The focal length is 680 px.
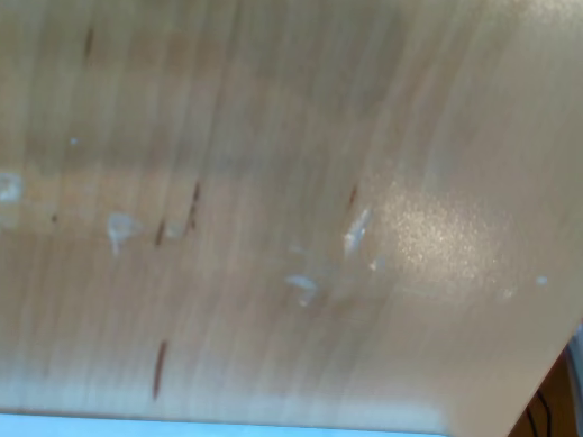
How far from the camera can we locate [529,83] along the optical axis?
11.4 cm

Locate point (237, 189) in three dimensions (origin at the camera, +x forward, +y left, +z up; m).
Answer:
(0.117, 0.009, 0.005)

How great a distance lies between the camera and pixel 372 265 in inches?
5.12

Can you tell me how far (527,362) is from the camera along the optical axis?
0.150 meters

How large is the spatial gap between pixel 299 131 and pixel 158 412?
2.71 inches

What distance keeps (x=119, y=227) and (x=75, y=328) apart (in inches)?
0.95

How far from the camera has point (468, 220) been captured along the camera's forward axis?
12.8 cm

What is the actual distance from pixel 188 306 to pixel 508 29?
0.074 meters

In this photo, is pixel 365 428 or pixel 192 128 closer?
pixel 192 128

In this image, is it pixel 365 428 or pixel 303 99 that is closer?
pixel 303 99

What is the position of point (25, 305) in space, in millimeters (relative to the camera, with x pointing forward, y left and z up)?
(125, 48, -16)

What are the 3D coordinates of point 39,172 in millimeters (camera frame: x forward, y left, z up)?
(111, 40, 7)

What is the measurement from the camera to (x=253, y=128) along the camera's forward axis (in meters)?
0.113

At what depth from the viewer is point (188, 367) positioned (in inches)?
5.43

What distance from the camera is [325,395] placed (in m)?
0.147

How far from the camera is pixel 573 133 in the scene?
120mm

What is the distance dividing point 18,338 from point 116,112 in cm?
5.0

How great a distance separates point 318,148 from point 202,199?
2.2 centimetres

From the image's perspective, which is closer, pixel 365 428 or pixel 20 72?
pixel 20 72

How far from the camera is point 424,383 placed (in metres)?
0.150

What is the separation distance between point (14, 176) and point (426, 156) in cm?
6.8
